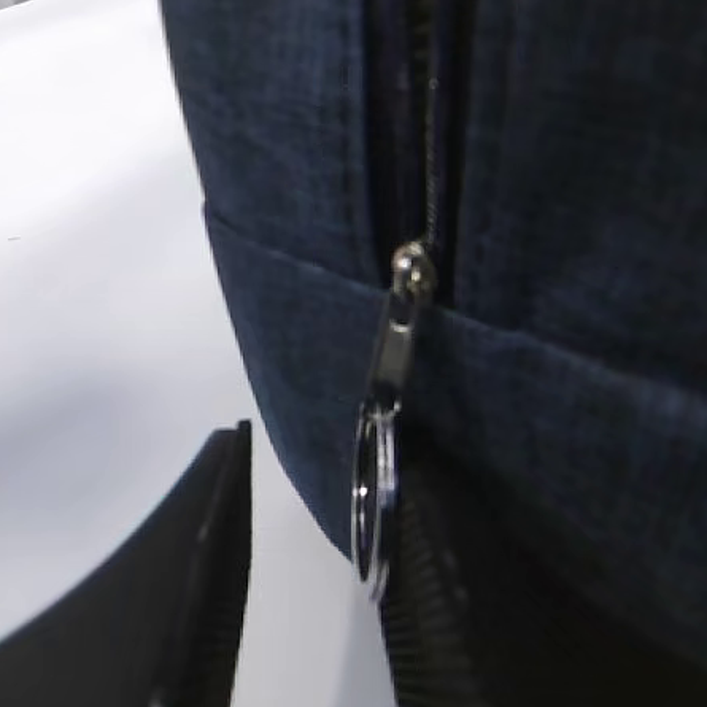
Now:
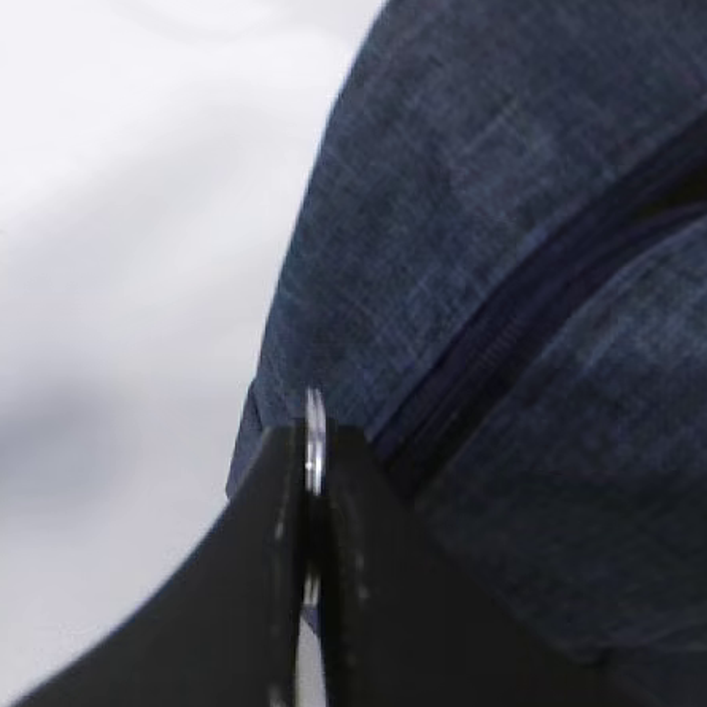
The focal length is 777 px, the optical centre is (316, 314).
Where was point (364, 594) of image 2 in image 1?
on the gripper
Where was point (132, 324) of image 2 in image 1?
[161, 298]
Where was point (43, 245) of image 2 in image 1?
[60, 238]
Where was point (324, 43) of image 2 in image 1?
hidden
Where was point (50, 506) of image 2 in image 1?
[49, 507]
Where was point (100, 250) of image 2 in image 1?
[125, 233]
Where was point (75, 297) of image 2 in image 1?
[94, 281]
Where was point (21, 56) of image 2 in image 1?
[48, 90]
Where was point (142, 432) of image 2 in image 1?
[172, 408]
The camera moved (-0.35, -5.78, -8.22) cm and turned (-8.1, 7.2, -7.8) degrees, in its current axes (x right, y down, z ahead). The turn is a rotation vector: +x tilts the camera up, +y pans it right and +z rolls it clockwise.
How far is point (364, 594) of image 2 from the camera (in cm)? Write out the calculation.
In image 1: it moves with the camera, so can't triangulate
Depth by eye ≈ 7.4 cm
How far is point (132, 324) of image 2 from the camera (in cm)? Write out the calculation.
In image 1: (161, 298)
Lens distortion: small
Corrected for the turn = (161, 298) rotated by (8.1, -7.2, 7.8) degrees = (65, 156)
Parallax in y = 156 - 324 = -168 px
Pixels from centre = 156 - 314 = -158 px
Depth = (focal length · move down - pixels from centre · move ahead) / parallax = (777 · (-5.78) - (-158) · (-8.22)) / (-168) = (-4491.06 - 1298.76) / (-168) = -5789.82 / (-168) = 34.5 cm
